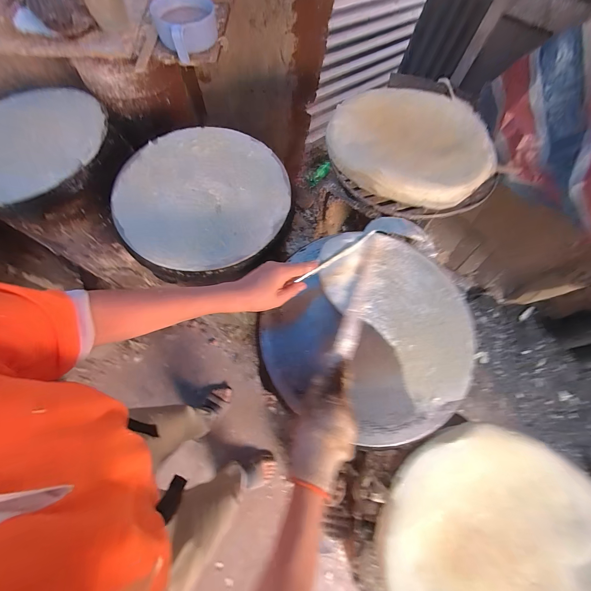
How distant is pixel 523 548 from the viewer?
44.7cm

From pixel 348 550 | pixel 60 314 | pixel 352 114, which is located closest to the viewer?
pixel 60 314

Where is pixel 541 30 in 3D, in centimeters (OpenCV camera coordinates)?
(81.7, -88.0, 86.2)

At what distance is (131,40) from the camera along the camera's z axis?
2.210 feet

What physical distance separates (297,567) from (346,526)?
2.406 ft

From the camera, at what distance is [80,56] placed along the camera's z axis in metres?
0.65

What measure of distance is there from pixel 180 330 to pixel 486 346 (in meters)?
1.48

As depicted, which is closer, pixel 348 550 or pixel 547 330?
pixel 348 550

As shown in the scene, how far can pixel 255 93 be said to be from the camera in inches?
42.13

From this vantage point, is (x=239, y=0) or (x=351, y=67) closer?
(x=239, y=0)

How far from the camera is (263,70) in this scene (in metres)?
0.99

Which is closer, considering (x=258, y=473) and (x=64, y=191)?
(x=64, y=191)

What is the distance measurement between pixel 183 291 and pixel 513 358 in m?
1.43

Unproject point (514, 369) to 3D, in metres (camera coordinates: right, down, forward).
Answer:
(0.981, 0.331, 1.160)

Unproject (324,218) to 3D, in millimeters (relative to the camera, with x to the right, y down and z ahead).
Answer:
(93, -245, 826)

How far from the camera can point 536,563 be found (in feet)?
1.42

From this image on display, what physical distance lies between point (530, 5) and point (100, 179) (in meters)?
1.42

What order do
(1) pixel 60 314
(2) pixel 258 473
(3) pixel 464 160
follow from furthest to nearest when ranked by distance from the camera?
1. (2) pixel 258 473
2. (3) pixel 464 160
3. (1) pixel 60 314

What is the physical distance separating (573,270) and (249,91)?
144.4 cm

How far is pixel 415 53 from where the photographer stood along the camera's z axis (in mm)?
1285

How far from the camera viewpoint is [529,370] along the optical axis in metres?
1.14

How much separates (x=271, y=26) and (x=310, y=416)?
3.836 ft

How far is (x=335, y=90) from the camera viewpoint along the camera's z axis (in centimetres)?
142.8
